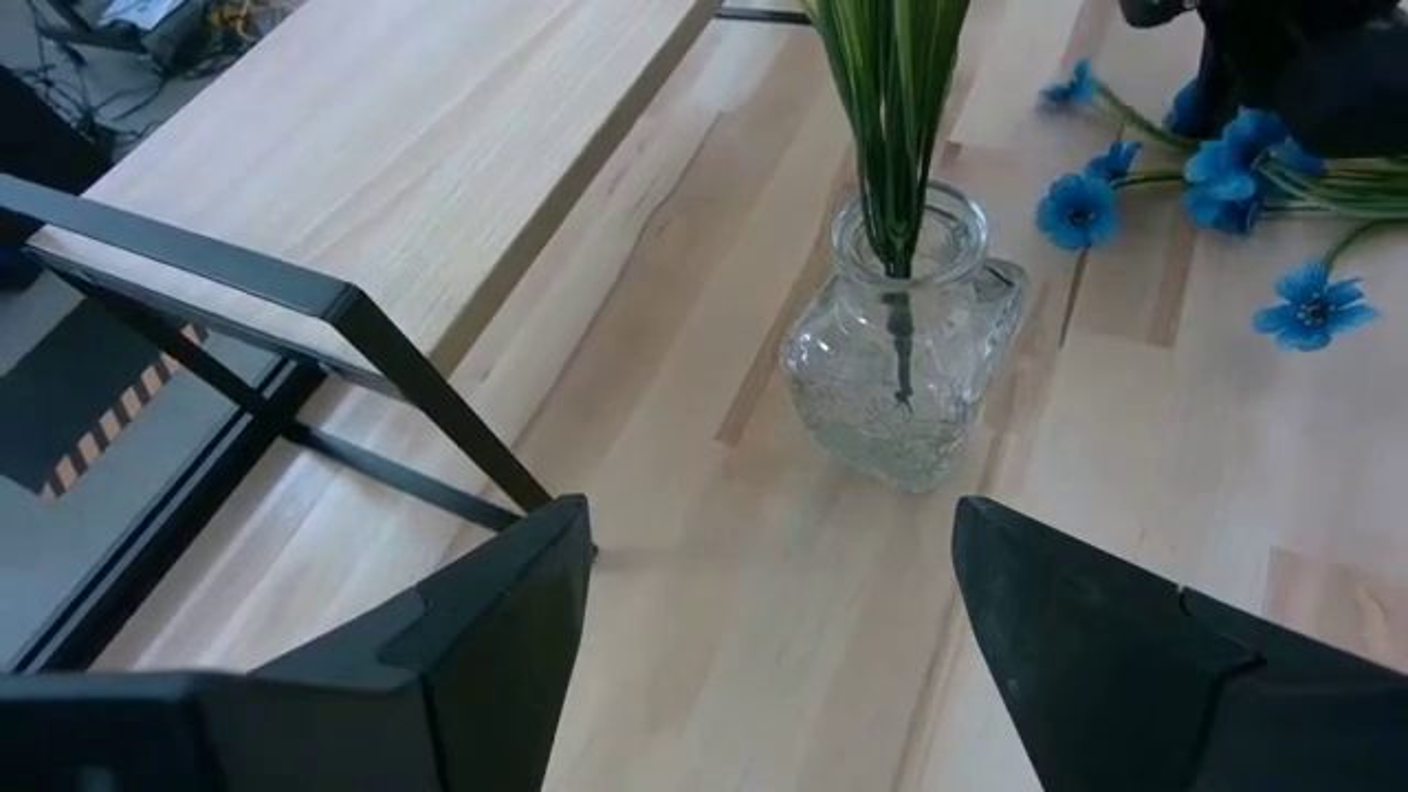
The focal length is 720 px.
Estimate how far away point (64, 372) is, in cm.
175.0
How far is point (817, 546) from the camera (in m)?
0.295
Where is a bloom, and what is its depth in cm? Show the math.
Location: (1323, 311)
Edges: (1290, 274), (1328, 341)
Size in pixels = sqrt((1328 - 1290)^2 + (341 - 274)^2) = 77 px
Physical size: about 2.8 cm
Depth = focal length * physical size / size in pixels = 720 * 2.8 / 77 = 26.2 cm
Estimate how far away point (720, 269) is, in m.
0.385
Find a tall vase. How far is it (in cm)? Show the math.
Location: (896, 344)
Edges: (822, 292), (997, 369)
Size in pixels = sqrt((997 - 822)^2 + (369 - 292)^2) = 191 px
Physical size: about 6.2 cm
Depth = focal length * physical size / size in pixels = 720 * 6.2 / 191 = 23.4 cm
